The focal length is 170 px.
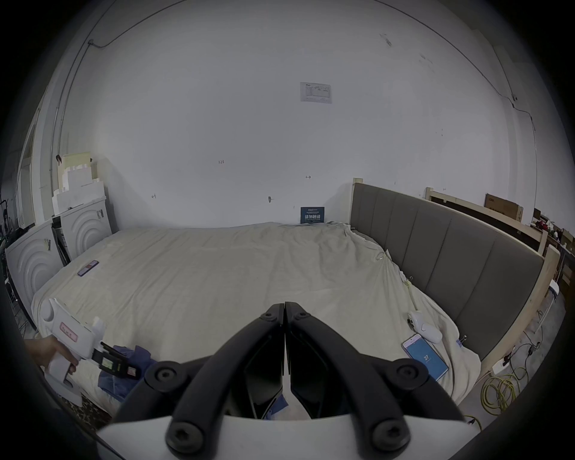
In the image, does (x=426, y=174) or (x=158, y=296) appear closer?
(x=158, y=296)

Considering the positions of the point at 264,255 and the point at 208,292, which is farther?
the point at 264,255

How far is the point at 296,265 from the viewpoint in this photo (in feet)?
2.224

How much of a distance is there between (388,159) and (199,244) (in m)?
1.466

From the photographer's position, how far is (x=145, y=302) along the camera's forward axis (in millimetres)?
415

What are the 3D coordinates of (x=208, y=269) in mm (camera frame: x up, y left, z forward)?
(-159, 328, 644)

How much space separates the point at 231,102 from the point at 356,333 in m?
1.408

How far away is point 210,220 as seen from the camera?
1213 mm

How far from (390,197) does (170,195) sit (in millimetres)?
1470

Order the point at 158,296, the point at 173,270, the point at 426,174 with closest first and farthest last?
the point at 158,296, the point at 173,270, the point at 426,174

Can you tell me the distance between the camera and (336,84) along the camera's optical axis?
915 millimetres

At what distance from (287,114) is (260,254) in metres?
0.940

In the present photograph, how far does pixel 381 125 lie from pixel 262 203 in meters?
1.117

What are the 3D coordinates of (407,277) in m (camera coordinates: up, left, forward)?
(-0.177, -0.453, 0.530)

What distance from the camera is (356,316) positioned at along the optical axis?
1.376ft

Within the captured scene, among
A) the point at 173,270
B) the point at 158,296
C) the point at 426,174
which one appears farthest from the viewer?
the point at 426,174

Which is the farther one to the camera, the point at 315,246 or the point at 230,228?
the point at 230,228

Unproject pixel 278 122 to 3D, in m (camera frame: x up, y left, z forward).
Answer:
(0.738, 0.061, 1.008)

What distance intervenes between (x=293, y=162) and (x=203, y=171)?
651mm

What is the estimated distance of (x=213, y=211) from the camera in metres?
1.191

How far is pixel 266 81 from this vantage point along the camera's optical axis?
0.885 meters

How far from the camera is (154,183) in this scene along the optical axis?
3.514ft

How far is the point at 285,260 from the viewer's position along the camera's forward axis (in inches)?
27.99
